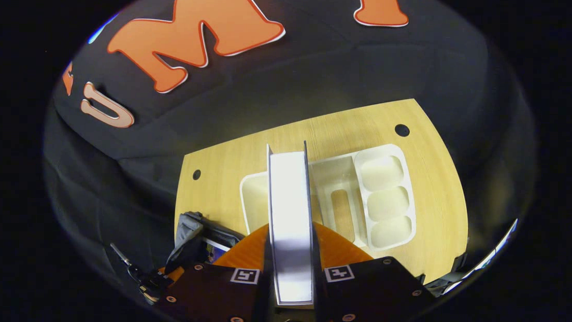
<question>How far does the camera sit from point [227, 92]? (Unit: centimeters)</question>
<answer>Somewhere near 38.9cm.</answer>
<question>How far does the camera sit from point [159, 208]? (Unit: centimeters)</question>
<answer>The depth is 89.5cm.</answer>
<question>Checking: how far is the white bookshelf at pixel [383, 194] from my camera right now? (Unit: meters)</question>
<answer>That's 0.288m.</answer>
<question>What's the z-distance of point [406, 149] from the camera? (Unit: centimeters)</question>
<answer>43.2cm or so.</answer>
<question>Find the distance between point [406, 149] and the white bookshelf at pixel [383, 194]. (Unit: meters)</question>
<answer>0.267m or so.</answer>
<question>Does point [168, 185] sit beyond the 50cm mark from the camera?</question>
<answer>Yes</answer>
